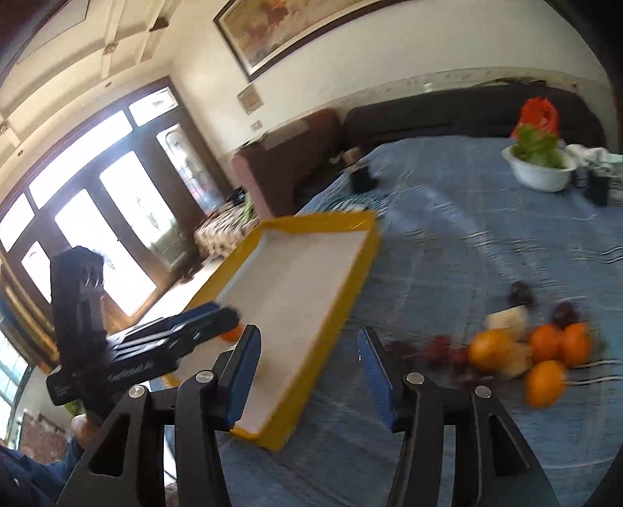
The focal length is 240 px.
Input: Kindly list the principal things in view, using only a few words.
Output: Grippers, tray, fruits, bowl, tablecloth, sofa, windows, framed picture
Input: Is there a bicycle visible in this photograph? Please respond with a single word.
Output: No
Input: Taking 67 cm as the threshold, is the tray seen at (360, 273) beyond it from the camera?
Output: no
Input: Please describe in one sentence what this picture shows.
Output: Black gripper jaws with blue inner pads are held over a table covered with a blue cloth, on which there are a yellow-rimmed tray, a group of orange and dark fruits, and a white bowl of greenery, in a room with large bright windows.
